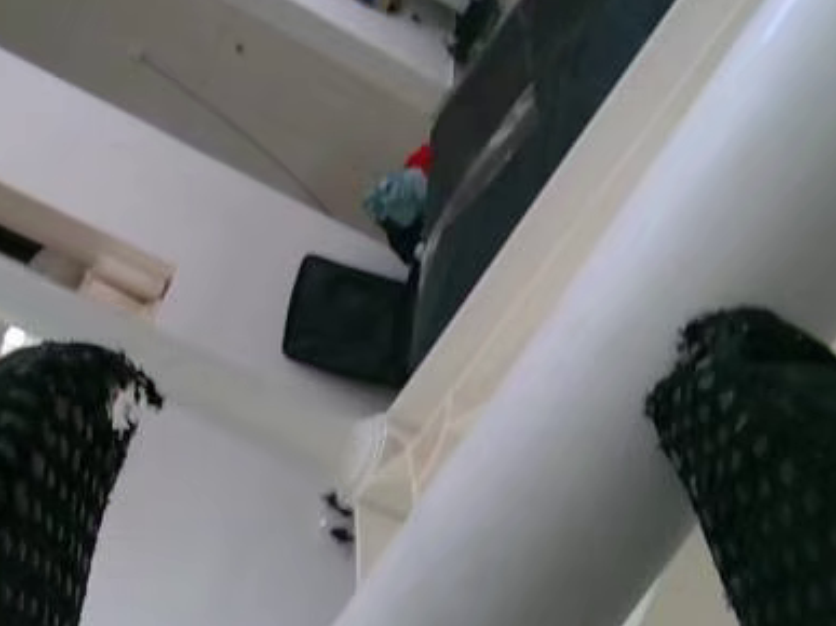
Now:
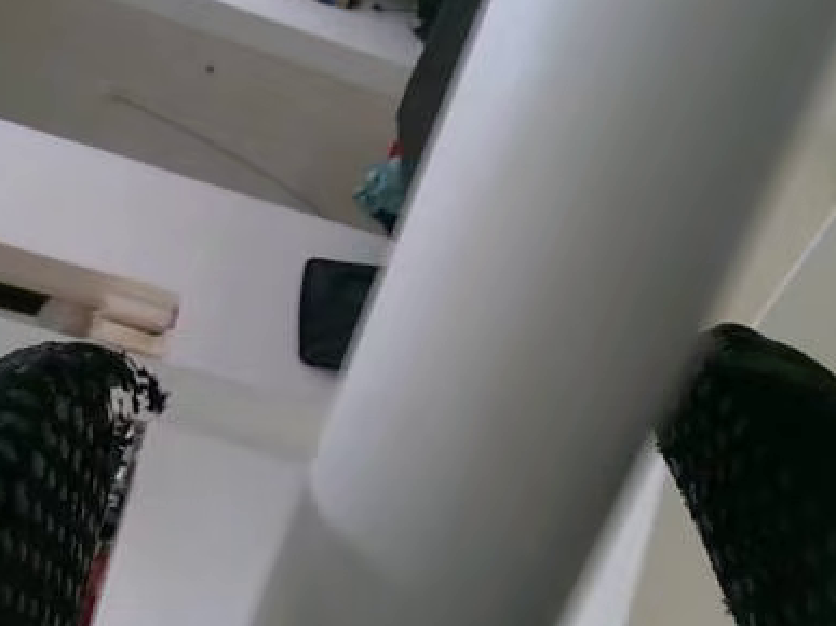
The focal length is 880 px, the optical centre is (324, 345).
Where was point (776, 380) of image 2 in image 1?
on the gripper
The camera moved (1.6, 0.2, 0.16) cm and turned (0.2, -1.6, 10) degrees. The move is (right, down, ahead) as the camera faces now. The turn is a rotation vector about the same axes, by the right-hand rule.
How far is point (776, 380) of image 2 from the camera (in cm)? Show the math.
Match in image 1: it moves with the camera, so can't triangulate
Estimated depth ~ 7.7 cm
